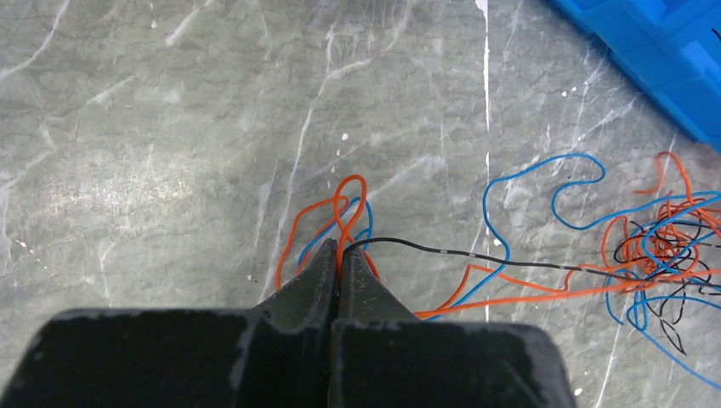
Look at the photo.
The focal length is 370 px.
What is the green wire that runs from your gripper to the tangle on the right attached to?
There's no green wire there; the wires running to the tangle are orange, blue and black.
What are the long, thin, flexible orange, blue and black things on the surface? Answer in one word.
Wires
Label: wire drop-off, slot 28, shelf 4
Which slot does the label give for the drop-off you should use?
Slot 28
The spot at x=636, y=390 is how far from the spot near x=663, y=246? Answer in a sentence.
Measured in 3D, the distance from the spot near x=663, y=246 to the spot at x=636, y=390 is 12.2 centimetres.
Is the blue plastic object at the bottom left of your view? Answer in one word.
No
